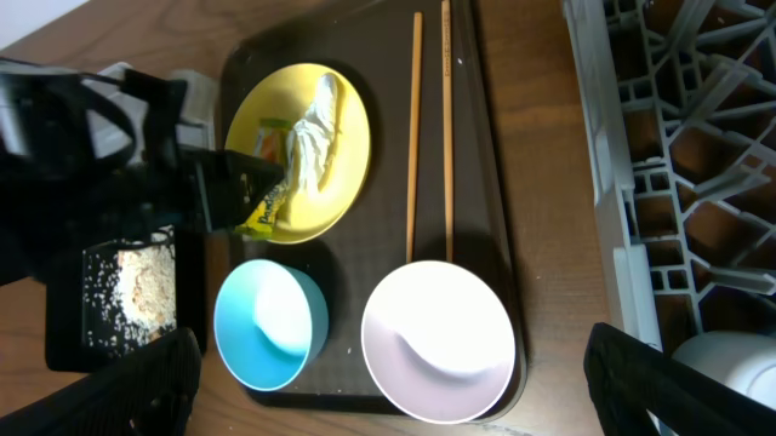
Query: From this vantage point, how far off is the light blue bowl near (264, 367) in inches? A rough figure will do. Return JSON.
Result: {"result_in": 15}
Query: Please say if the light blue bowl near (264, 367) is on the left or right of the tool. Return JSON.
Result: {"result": "left"}
